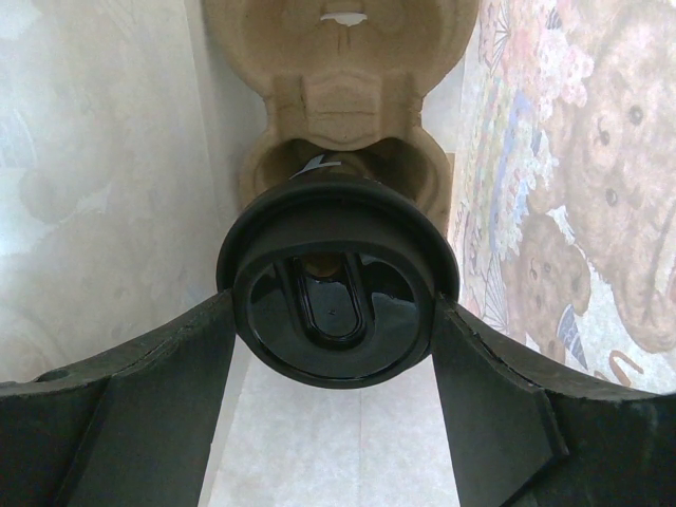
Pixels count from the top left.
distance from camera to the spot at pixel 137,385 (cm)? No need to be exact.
8cm

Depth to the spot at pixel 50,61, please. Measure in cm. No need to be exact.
16cm

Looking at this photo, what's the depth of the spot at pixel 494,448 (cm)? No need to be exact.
8cm

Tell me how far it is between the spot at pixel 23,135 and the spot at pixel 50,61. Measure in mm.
31mm

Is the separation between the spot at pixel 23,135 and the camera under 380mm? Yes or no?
yes

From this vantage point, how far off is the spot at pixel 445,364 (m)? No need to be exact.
0.12m

